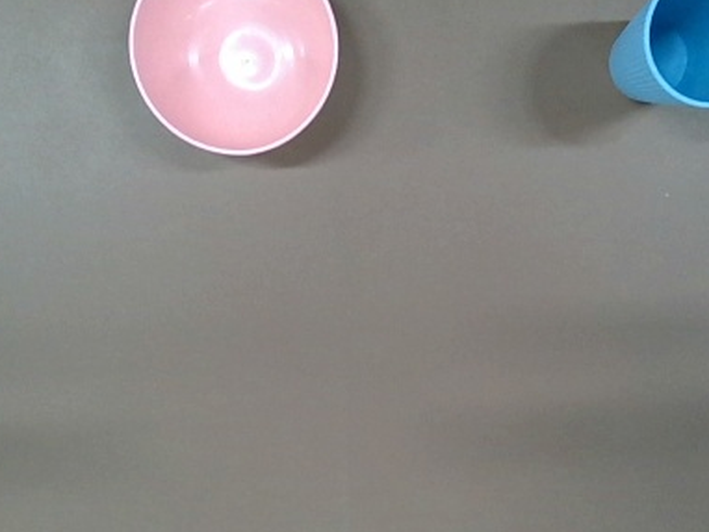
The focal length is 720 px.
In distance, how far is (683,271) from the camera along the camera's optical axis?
52.8 centimetres

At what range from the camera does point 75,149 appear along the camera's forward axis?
53.6 centimetres

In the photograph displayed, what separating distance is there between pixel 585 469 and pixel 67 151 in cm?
46.2

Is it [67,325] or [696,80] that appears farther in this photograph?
[67,325]

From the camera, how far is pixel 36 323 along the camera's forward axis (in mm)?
552

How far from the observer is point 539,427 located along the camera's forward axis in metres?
0.55

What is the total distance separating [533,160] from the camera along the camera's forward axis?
523 millimetres

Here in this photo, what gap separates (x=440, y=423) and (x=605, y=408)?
0.13 m

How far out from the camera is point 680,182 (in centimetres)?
52.1

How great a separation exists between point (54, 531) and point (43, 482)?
4.2 cm

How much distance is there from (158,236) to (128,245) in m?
0.02

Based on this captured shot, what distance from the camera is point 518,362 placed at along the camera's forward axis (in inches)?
21.32

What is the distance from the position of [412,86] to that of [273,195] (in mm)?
128

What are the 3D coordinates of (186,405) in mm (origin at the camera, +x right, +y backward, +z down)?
(-130, -555, 109)

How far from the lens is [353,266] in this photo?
1.764ft

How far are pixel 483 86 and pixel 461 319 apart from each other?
17.0 centimetres

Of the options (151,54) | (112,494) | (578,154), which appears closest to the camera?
(151,54)

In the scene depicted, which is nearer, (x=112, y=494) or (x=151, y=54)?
(x=151, y=54)

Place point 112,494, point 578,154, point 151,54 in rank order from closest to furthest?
point 151,54 < point 578,154 < point 112,494

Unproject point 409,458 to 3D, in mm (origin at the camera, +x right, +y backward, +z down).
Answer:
(43, -554, 151)

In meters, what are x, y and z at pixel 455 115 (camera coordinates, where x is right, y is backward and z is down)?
(0.073, -0.522, -0.107)

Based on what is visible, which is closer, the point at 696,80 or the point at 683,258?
the point at 696,80

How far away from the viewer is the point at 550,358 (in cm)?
54.0
